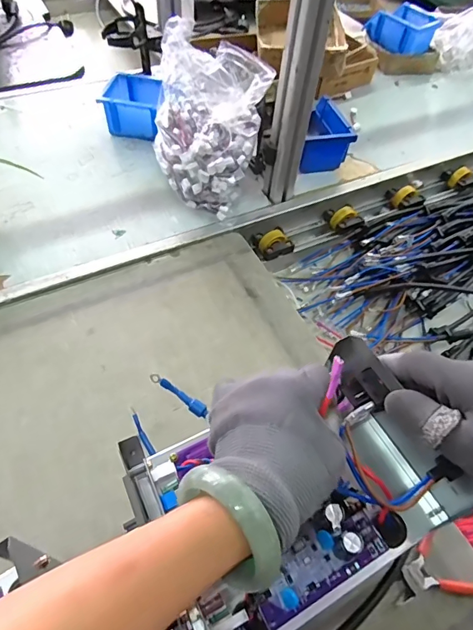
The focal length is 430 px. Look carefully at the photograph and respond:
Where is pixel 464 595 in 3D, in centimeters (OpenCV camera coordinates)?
(22.0, 27.1, 41.4)

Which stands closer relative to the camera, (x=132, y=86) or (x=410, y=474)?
(x=410, y=474)

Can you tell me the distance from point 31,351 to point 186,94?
0.42m

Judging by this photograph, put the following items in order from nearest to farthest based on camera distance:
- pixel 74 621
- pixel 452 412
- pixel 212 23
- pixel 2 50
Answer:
pixel 74 621 → pixel 452 412 → pixel 2 50 → pixel 212 23

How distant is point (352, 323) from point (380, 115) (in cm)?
61.5

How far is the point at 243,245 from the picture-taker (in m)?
0.67

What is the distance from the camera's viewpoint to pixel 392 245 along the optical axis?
730 millimetres

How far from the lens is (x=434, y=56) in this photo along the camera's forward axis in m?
0.99

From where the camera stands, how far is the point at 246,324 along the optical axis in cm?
58.3

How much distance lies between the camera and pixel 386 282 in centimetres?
68.4

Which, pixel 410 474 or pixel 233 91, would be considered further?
pixel 233 91

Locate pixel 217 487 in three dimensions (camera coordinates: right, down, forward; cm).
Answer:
(-1.0, 9.0, 22.4)

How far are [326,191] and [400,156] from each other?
0.53 metres

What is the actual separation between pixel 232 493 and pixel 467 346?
0.56 metres

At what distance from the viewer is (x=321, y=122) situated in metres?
0.81

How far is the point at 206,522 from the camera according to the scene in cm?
21.6

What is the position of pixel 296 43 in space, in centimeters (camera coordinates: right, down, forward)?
(7.4, -33.3, 52.7)

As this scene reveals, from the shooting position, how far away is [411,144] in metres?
1.13

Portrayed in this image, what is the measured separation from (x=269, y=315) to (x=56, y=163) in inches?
18.25

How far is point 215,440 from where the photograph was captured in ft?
0.95

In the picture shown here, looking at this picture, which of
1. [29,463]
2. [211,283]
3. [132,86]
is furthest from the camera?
[132,86]

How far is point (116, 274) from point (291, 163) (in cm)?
31.5

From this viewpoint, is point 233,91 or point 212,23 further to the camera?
point 212,23
